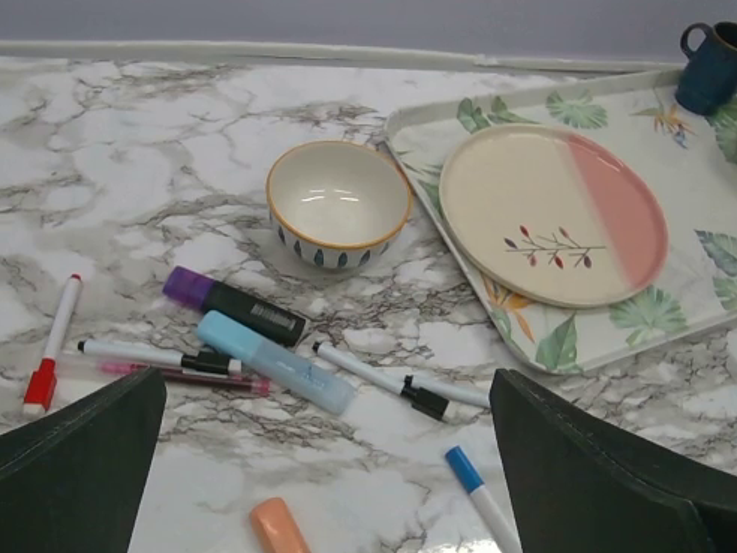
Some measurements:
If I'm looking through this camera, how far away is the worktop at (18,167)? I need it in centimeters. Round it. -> 48
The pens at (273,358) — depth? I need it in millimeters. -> 398
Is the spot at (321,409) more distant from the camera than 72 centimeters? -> no
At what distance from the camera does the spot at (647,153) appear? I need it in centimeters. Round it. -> 62
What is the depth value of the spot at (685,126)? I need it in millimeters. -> 666
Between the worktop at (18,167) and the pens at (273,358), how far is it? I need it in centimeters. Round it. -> 28
